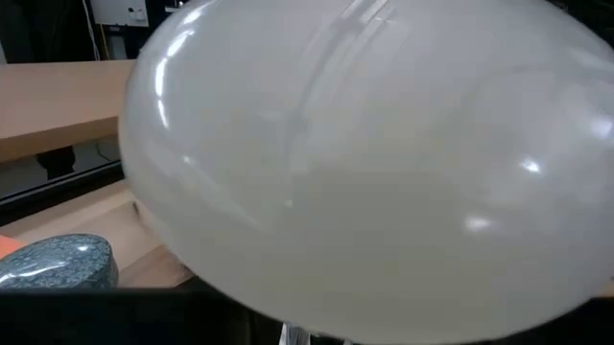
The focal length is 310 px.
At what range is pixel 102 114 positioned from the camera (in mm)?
455

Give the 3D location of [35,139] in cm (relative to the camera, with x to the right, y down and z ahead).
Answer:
(-31.7, -4.1, 35.4)

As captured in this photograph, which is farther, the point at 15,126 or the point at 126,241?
the point at 15,126

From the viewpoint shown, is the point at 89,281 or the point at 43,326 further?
the point at 89,281

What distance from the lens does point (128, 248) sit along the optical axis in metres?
0.250

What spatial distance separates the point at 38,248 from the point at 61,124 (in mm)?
293

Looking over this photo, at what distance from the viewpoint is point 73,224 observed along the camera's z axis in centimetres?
27.5

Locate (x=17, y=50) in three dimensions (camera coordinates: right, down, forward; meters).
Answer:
(-1.074, -0.459, 1.134)

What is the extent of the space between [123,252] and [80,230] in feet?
0.192

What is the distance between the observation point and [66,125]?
0.393 meters

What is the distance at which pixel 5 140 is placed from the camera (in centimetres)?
32.8

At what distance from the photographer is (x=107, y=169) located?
14.08 inches

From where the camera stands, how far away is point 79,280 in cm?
16.5

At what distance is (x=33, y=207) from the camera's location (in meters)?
0.292

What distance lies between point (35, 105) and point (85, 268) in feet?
1.452

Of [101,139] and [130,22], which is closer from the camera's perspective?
[101,139]

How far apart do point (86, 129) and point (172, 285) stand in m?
0.314

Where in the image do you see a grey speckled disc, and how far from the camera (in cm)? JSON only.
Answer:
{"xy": [58, 264], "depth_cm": 16.9}
